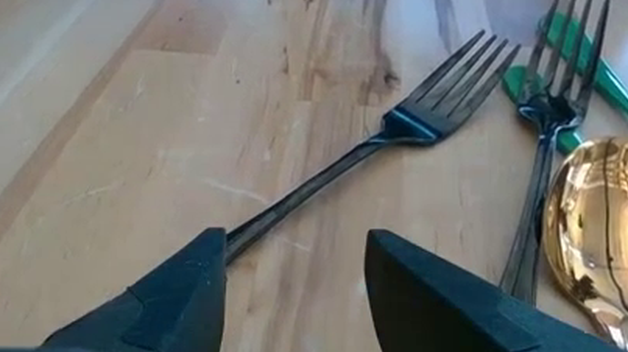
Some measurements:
**Question:** From where the fingers are now, what move reaches the dark fork at column 421, row 103? Give all three directions. Give it in centimeters.
**Answer:** 6 cm to the right, 1 cm up and 11 cm forward

**Question:** How far is it, along the gripper's heading, from the fingertips to the spoon at column 610, row 221 (centimeters)?
**Answer:** 3 cm

**Question:** Left or right of the gripper: the spoon at column 610, row 221?
**Answer:** right

